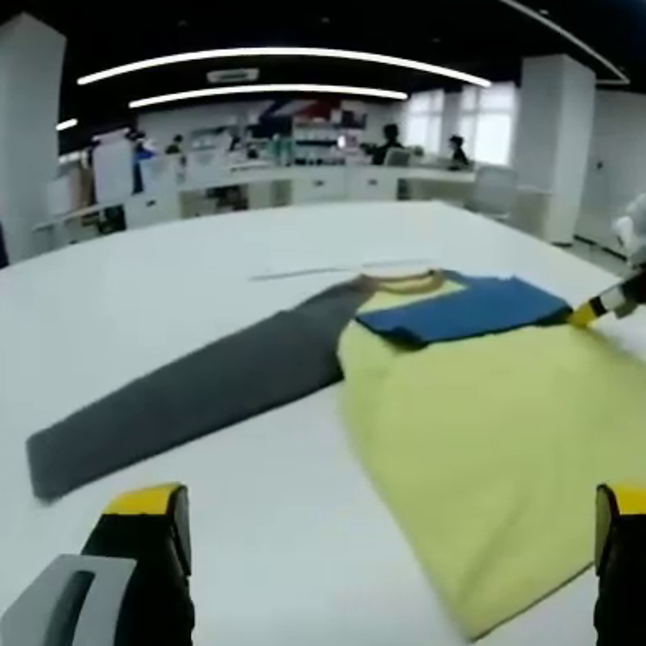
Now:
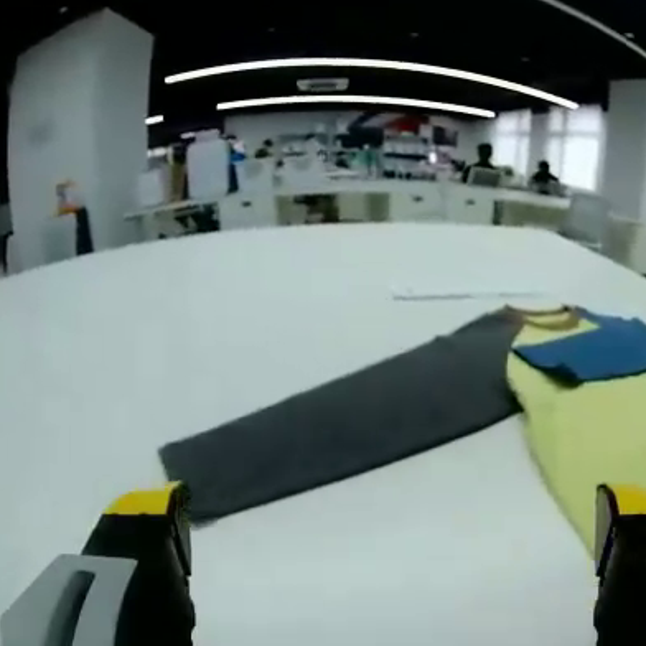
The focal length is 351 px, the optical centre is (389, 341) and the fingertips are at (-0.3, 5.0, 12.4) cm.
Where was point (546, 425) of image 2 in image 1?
[369, 392]
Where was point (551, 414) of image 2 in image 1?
[381, 379]
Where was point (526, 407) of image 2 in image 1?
[346, 374]
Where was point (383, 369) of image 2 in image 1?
[216, 348]
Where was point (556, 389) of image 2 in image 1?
[394, 353]
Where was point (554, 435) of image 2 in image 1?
[376, 402]
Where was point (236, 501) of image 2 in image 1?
[74, 480]
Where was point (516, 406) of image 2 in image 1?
[339, 373]
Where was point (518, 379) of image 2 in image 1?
[348, 346]
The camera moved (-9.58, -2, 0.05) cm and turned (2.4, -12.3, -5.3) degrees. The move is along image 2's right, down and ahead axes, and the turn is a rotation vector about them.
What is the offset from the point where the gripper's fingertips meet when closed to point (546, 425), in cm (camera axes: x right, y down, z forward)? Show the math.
Same point in image 1: (369, 392)
Lens distortion: too large to triangulate
Depth by eye ~ 27.7 cm
Right of the camera ~ 13.6 cm
Down from the camera ~ 7.4 cm
Offset = (right, down, depth) - fingertips = (13.6, 7.4, 27.7) - (-0.3, 5.0, 12.4) = (13.9, 2.4, 15.3) cm
Between the fingers? no
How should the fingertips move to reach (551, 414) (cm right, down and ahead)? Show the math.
Same point in image 1: (381, 379)
Lens distortion: too large to triangulate
Depth by eye ~ 29.0 cm
Right of the camera ~ 14.7 cm
Down from the camera ~ 6.7 cm
Offset = (right, down, depth) - fingertips = (14.7, 6.7, 29.0) - (-0.3, 5.0, 12.4) = (15.0, 1.7, 16.6) cm
Between the fingers? no
